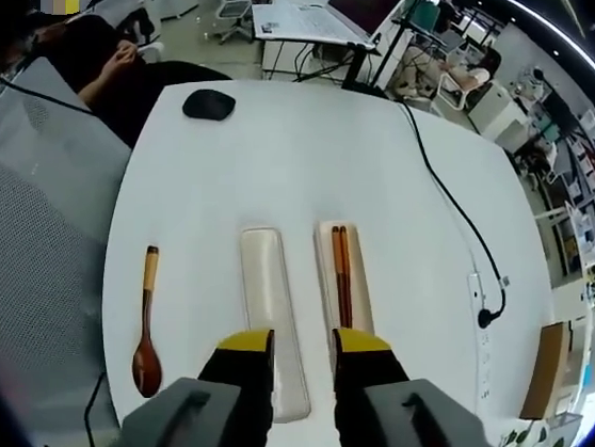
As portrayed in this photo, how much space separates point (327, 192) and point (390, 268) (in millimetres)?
143

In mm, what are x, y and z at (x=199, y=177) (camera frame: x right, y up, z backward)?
(-141, 67, -301)

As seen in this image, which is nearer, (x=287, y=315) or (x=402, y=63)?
(x=287, y=315)

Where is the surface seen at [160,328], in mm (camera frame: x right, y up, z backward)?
(-162, -122, -209)

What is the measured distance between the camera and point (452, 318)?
281 millimetres

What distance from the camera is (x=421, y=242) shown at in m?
0.325

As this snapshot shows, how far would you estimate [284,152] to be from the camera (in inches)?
13.62

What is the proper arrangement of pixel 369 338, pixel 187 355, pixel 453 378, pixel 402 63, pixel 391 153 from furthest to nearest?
pixel 402 63 → pixel 391 153 → pixel 453 378 → pixel 187 355 → pixel 369 338

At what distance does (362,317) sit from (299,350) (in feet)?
0.281

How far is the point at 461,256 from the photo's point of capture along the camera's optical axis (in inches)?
13.12

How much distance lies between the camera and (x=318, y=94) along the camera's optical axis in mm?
435

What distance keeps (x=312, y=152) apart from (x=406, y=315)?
0.952 feet

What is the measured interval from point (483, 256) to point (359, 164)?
1.072 feet

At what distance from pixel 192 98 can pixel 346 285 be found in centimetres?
39.5

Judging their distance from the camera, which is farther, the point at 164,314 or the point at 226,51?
the point at 226,51

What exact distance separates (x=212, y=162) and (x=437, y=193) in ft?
1.347

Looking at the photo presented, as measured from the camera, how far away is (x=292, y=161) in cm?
34.1

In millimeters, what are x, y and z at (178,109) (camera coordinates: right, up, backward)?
(-230, 222, -352)

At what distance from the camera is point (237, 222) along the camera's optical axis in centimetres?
28.3

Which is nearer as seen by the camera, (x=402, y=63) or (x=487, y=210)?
(x=487, y=210)

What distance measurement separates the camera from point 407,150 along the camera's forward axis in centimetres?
41.4

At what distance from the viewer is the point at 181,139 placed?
0.324 meters

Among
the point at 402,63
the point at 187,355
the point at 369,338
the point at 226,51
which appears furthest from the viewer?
the point at 226,51
